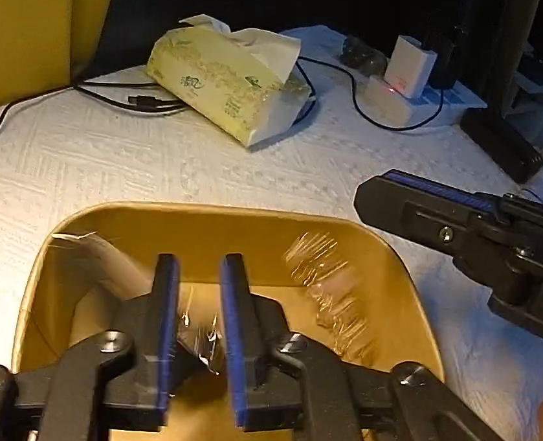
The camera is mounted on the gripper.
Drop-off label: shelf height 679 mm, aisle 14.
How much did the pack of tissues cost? Can't tell from the photo.
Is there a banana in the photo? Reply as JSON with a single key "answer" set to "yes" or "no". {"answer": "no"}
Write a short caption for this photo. Robot gripper over a yellow bin
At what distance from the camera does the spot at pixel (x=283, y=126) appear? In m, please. 0.32 m.
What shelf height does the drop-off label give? The label gives a shelf height of 679 mm.
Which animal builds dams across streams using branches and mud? Beavers build dams across streams using branches and mud.
